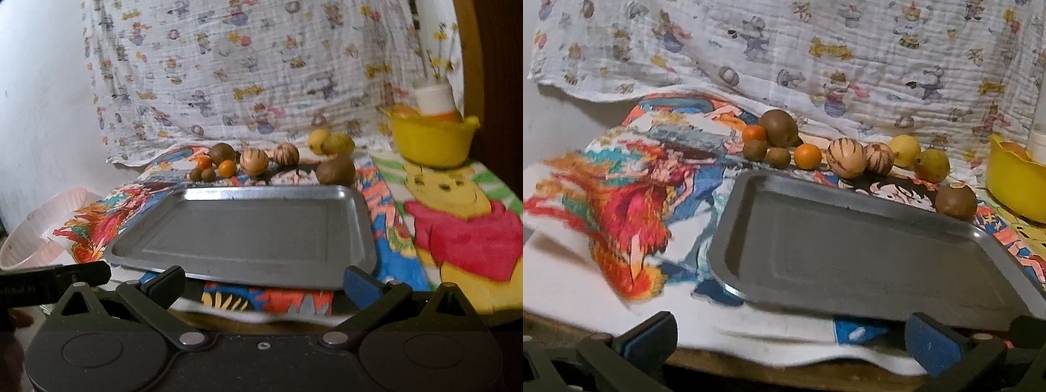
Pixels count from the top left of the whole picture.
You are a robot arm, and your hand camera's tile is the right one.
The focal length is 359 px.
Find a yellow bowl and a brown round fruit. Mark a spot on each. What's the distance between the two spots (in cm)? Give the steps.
Yellow bowl: pixel (1030, 188), depth ~ 48.5 cm
Brown round fruit: pixel (781, 128), depth ~ 48.8 cm
Gap in the image plane ~ 40.7 cm
Depth gap = 48.8 - 48.5 = 0.3 cm
Straight-line distance = sqrt(gap in the image plane**2 + depth gap**2) = sqrt(40.7**2 + 0.3**2) = 40.7 cm
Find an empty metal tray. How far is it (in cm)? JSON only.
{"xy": [866, 260], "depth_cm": 29.9}
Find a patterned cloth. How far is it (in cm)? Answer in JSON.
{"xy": [812, 0], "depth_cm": 48.3}
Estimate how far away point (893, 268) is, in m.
0.300
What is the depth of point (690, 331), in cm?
19.0
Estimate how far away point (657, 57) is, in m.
0.530
